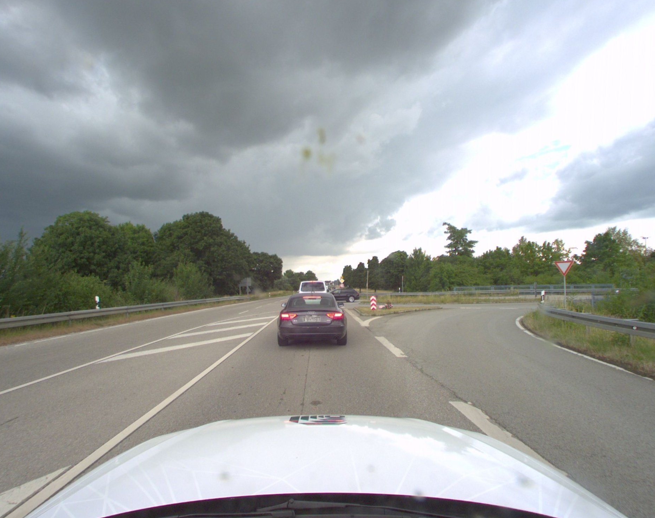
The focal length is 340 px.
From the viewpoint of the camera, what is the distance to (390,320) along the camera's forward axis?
14993 mm

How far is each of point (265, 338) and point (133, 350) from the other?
3569 mm

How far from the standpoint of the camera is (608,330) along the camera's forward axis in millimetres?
8875

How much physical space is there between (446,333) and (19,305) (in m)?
15.0

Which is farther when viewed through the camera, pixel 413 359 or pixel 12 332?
pixel 12 332

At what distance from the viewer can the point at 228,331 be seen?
11.9m

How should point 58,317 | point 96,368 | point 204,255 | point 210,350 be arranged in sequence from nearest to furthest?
point 96,368
point 210,350
point 58,317
point 204,255

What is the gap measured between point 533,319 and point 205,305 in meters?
24.2

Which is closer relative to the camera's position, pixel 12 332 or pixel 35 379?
pixel 35 379

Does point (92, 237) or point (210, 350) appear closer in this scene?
point (210, 350)

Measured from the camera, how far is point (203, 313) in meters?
21.8

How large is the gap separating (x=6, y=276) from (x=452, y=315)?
64.1ft

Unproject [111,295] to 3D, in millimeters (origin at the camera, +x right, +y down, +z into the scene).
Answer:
(-12564, 2106, 19063)

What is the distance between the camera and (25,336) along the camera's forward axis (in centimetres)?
1027

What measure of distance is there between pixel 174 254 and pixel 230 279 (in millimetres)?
10891

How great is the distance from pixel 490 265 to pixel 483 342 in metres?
61.8

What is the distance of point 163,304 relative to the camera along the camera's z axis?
20733mm

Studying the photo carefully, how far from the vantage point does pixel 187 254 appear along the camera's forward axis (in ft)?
136

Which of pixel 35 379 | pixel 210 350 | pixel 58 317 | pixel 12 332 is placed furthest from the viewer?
pixel 58 317

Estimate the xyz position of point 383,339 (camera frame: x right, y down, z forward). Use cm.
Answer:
(158, 230, 970)

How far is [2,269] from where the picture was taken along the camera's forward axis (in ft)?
39.7

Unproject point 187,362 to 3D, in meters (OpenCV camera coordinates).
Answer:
(-2.93, 2.15, 6.87)

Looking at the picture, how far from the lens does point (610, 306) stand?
64.9 ft
